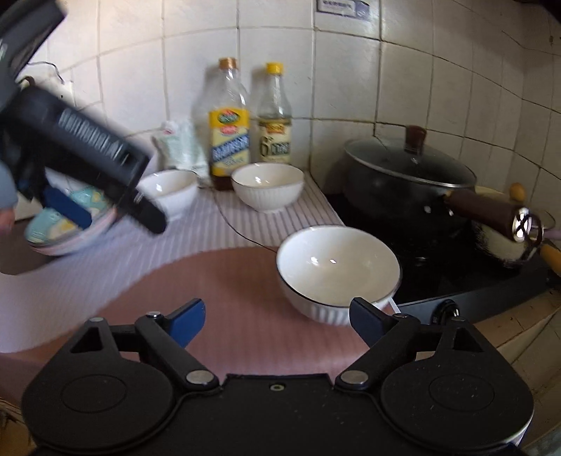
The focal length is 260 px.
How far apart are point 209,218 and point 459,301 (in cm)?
44.4

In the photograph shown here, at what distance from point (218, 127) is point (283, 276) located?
341 millimetres

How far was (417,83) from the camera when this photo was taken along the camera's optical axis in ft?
1.554

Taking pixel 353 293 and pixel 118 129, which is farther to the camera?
pixel 118 129

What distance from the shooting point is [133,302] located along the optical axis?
26.4cm

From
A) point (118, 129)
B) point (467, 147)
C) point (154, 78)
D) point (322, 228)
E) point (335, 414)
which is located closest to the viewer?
point (335, 414)

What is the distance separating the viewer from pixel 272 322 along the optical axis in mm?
251

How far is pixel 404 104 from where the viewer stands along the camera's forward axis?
0.505 m

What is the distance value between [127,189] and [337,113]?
51.2 centimetres

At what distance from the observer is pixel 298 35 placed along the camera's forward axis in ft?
1.310

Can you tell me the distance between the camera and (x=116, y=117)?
437 mm

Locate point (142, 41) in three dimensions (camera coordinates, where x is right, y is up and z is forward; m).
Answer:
(-0.272, 0.402, 0.353)

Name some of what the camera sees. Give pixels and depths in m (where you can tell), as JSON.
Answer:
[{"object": "stacked plates", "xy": [70, 228]}, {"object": "brown handle", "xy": [484, 212], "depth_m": 0.199}, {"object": "white tiled wall", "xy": [351, 70], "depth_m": 0.454}, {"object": "whole yellow-labelled oil bottle", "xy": [228, 123], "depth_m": 0.433}]

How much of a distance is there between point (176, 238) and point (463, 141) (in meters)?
0.776

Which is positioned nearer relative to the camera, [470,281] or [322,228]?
[322,228]

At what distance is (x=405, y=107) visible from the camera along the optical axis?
1.668ft

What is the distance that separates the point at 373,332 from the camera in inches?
3.91

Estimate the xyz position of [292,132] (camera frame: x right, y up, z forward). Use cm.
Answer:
(3.4, 23.5, 52.5)
